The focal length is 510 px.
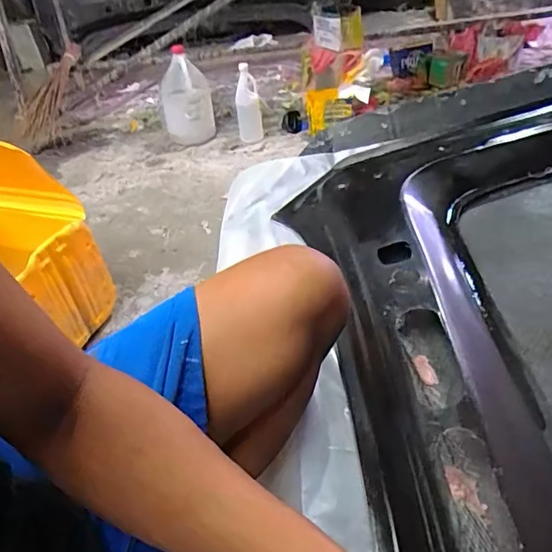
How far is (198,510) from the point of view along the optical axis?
1.011 ft

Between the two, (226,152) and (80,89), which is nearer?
(226,152)

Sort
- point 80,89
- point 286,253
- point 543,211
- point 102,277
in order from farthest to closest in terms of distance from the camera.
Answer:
1. point 80,89
2. point 102,277
3. point 543,211
4. point 286,253

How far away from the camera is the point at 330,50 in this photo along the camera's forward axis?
70.04 inches

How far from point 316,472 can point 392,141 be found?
0.613m

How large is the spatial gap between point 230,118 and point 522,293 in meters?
1.603

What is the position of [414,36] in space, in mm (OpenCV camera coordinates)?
(613, -1063, 2269)

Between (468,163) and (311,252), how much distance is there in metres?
0.428

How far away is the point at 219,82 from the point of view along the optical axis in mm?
2319

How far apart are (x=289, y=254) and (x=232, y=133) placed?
5.012 ft

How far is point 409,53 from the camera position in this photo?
209.7 cm

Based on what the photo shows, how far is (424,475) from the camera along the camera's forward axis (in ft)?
1.478

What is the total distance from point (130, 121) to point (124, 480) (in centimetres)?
199.1

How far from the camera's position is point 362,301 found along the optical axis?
648mm

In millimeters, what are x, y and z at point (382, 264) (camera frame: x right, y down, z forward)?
(136, -15, 654)

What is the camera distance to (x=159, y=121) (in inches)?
80.45

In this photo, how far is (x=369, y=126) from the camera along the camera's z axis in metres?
0.947

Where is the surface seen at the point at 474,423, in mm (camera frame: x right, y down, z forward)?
(178, 133, 459)

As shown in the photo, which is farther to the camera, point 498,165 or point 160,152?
point 160,152

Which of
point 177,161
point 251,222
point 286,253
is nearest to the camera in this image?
point 286,253

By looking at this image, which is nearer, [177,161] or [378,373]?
[378,373]

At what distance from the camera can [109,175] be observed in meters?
1.707

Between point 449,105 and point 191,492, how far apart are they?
0.817m
